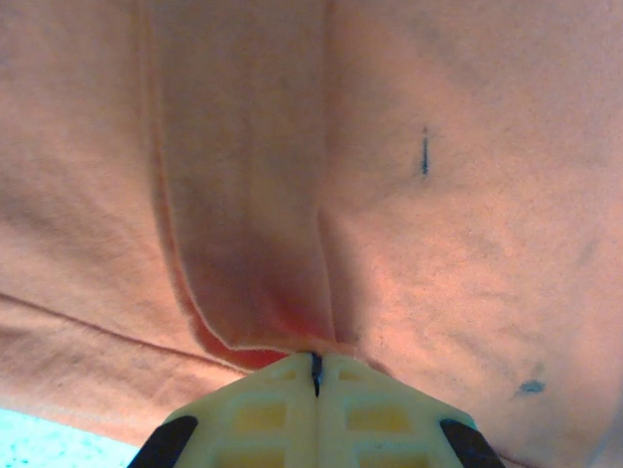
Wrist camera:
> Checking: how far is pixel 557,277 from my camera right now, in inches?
Maybe 6.3 in.
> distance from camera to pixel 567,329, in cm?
It's 18.0 cm away.
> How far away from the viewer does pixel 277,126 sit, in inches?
Roughly 4.0 in from the viewpoint.
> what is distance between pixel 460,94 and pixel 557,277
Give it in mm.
Approximately 97 mm.
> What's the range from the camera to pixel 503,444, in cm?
Around 21.6 cm.
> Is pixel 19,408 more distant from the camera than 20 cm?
No.
